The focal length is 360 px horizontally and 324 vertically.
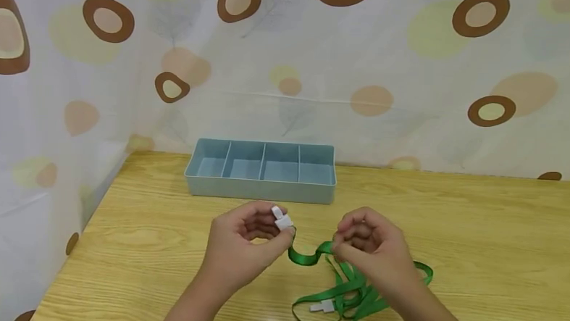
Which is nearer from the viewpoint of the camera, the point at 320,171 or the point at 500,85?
the point at 500,85

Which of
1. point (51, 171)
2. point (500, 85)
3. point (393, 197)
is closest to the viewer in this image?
point (51, 171)

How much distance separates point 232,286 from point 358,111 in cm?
41.5

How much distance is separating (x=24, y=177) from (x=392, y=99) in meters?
0.591

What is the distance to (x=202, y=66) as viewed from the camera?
61.8cm

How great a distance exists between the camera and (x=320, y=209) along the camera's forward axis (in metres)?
0.709

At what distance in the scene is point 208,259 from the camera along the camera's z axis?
1.395ft

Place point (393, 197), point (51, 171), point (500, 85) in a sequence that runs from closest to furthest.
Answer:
point (51, 171)
point (500, 85)
point (393, 197)

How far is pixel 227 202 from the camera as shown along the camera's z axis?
0.710 meters

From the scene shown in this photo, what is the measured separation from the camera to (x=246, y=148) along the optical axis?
2.520 ft

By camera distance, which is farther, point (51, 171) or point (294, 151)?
point (294, 151)

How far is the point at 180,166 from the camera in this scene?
0.771m

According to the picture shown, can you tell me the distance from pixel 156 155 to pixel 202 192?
170 mm

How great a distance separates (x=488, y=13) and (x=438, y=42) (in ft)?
0.246

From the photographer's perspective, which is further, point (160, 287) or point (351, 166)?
point (351, 166)

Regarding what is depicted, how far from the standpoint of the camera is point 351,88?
2.073 feet

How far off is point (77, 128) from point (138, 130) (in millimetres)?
160

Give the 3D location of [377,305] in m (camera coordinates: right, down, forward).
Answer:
(0.140, 0.243, 0.572)

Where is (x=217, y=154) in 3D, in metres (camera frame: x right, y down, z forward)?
(-0.153, -0.016, 0.798)

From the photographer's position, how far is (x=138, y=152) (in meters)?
0.821

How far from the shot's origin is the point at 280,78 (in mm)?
625

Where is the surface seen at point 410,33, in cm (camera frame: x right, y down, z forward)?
(19.1, -21.6, 54.3)

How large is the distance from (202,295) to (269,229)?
0.409ft
